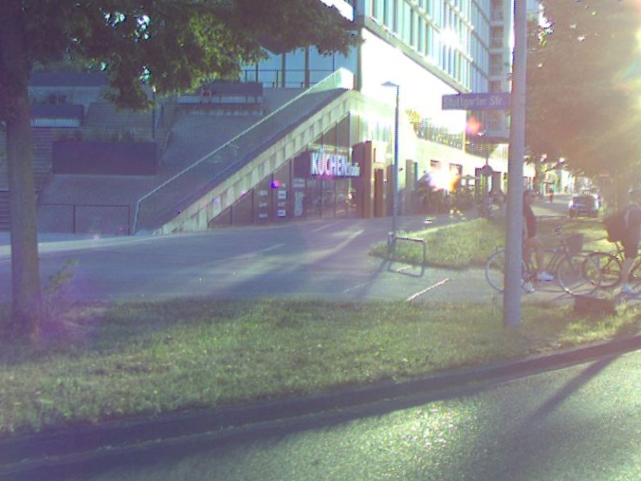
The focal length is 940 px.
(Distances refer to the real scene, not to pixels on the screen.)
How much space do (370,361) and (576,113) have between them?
85.3ft

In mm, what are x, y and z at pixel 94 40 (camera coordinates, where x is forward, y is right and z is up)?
(10583, -2610, 2233)

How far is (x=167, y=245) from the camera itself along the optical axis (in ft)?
77.7

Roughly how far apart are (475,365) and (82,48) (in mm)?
5524

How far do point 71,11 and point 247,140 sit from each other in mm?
29868

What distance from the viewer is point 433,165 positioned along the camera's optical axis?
72.3 m

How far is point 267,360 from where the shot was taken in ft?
27.6

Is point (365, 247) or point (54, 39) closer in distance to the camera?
point (54, 39)

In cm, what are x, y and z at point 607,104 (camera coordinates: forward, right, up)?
(3185, 883, 417)

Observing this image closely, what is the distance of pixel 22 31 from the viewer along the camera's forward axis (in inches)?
406

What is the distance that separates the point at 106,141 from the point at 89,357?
88.5 ft

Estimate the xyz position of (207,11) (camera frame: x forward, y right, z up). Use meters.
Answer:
(13.36, -1.63, 3.15)

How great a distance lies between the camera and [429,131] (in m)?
71.7

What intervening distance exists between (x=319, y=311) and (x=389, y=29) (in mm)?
45276

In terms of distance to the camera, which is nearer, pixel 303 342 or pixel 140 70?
pixel 303 342

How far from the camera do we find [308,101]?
44734 millimetres

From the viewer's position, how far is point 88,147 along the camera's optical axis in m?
34.4

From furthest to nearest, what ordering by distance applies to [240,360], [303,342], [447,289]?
[447,289] → [303,342] → [240,360]

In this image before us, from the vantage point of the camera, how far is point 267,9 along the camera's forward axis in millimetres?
11363

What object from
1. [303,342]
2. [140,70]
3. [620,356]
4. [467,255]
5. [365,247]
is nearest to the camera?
[303,342]

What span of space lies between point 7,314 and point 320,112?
112 ft

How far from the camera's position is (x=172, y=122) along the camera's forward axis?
40463 millimetres

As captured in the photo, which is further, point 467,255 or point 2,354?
point 467,255
